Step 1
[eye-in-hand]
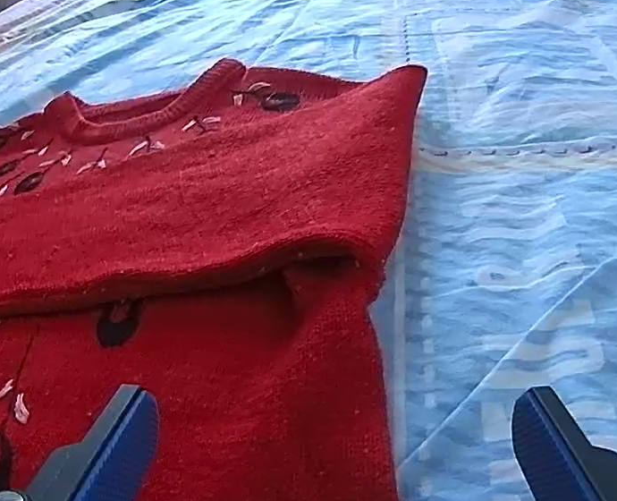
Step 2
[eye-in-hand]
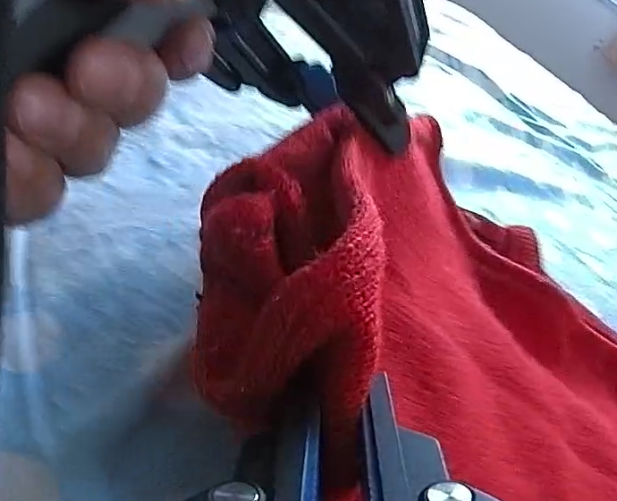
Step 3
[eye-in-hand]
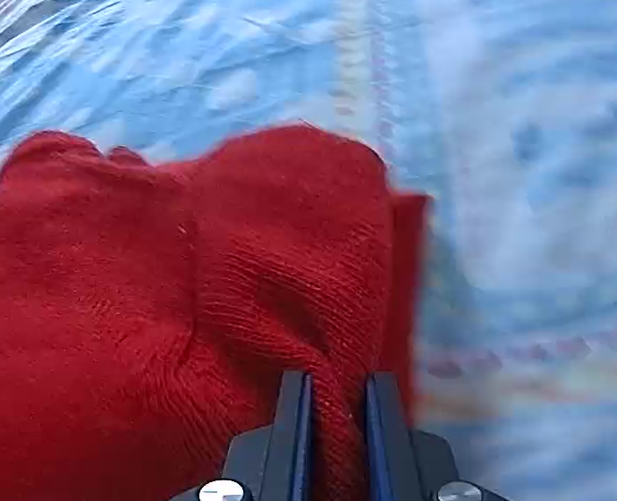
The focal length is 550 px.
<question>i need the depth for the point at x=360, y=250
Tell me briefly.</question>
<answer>14.5 cm.</answer>
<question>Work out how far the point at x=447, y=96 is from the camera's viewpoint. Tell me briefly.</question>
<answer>Roughly 22.1 cm.</answer>
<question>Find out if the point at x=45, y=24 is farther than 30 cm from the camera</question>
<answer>Yes.</answer>
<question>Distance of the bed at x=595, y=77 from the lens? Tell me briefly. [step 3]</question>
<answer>It's about 19.7 cm away.</answer>
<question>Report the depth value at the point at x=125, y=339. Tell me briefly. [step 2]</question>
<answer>Depth: 17.1 cm.</answer>
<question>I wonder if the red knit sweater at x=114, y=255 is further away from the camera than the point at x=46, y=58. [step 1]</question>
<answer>No.</answer>
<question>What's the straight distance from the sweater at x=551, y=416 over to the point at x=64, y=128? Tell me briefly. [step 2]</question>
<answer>Looks like 20.8 cm.</answer>
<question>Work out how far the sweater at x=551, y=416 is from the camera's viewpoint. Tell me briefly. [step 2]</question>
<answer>It's about 20.9 cm away.</answer>
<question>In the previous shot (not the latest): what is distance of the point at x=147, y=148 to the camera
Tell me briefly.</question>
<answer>Depth: 25.5 cm.</answer>
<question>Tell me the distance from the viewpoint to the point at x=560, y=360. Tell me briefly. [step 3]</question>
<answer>The camera is 14.4 cm from the point at x=560, y=360.</answer>
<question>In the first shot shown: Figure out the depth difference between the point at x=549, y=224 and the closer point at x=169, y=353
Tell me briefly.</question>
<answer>3.1 cm.</answer>
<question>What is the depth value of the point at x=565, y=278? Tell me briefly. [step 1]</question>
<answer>It's about 19.5 cm away.</answer>
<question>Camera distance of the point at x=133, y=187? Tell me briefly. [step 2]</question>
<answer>About 22.9 cm.</answer>
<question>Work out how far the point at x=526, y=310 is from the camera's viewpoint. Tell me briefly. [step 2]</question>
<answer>Somewhere near 27.2 cm.</answer>
